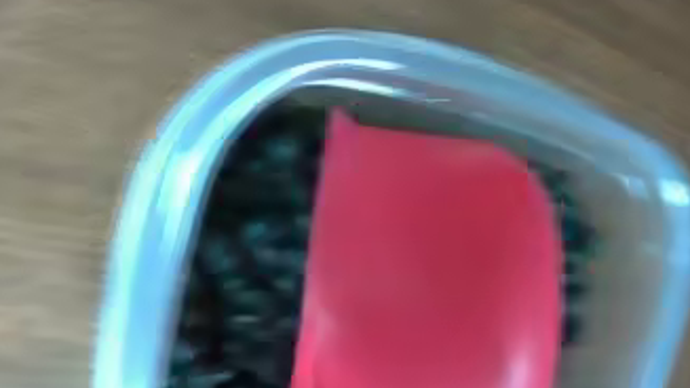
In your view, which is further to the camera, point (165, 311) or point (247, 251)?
point (247, 251)

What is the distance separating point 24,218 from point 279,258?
0.243 feet

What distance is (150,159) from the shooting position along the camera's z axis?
0.420 ft

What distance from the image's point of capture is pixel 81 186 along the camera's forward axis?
187mm

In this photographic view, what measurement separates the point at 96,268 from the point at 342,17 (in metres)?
0.11

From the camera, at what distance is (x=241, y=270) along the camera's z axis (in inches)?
6.32

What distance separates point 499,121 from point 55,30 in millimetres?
118

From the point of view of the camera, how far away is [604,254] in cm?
21.7

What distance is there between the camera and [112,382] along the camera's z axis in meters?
0.13

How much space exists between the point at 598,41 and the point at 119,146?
189mm

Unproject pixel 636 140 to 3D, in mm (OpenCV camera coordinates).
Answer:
(76, -14, 189)

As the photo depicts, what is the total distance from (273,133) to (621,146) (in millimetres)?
93

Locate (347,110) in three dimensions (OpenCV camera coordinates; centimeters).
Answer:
(0.0, -1.9, 16.2)

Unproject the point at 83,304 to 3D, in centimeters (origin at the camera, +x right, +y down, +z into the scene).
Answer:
(-7.6, 3.2, 19.2)

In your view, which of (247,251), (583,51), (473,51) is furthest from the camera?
(583,51)

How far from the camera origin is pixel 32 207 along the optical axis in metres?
0.18

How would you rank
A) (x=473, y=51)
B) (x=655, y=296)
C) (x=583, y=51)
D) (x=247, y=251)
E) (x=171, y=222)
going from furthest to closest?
(x=583, y=51) → (x=473, y=51) → (x=655, y=296) → (x=247, y=251) → (x=171, y=222)

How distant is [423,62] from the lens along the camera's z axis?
0.16m

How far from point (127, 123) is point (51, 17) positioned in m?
0.03

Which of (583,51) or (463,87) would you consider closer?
(463,87)

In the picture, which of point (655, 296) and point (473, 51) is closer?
point (655, 296)

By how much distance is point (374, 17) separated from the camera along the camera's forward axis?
227 mm

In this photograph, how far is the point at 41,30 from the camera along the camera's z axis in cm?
17.7
